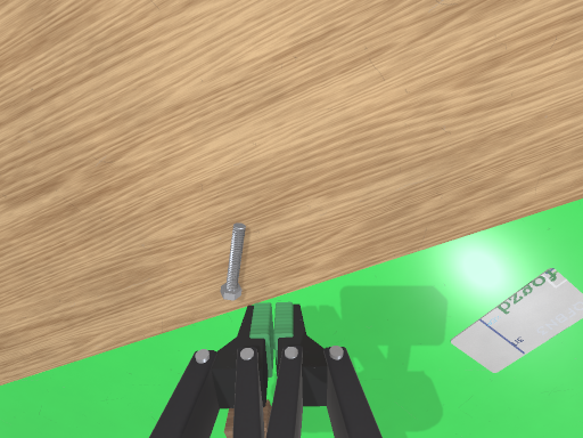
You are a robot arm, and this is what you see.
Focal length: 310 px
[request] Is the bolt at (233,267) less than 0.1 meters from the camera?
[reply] no
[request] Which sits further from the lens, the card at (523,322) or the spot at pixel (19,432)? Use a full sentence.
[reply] Of the pair the spot at pixel (19,432) and the card at (523,322), the one farther out is the spot at pixel (19,432).
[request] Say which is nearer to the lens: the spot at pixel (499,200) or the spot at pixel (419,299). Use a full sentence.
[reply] Of the spot at pixel (499,200) and the spot at pixel (419,299), nearest the camera position is the spot at pixel (499,200).
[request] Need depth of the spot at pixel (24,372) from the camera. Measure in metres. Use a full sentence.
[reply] The spot at pixel (24,372) appears at a camera distance of 0.264 meters.
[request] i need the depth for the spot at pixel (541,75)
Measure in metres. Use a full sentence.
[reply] Seen from the camera, the spot at pixel (541,75) lies at a depth of 0.158 meters.
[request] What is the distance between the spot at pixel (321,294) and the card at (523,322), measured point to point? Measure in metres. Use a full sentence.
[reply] As the crow flies, the spot at pixel (321,294) to the card at (523,322) is 0.147 meters.
